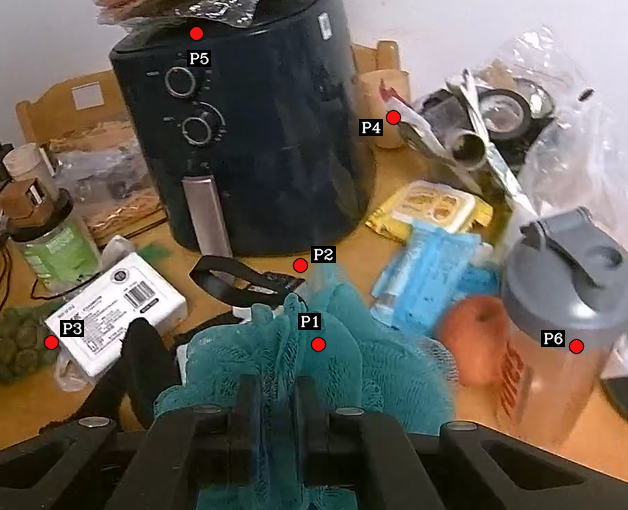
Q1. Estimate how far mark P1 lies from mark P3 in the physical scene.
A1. ~0.484 m.

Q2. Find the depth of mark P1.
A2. ~0.142 m.

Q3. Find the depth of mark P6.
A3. ~0.261 m.

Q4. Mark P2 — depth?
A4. ~0.577 m.

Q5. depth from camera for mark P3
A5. ~0.520 m.

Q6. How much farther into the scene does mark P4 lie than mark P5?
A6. ~0.104 m.

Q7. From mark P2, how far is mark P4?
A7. ~0.192 m.

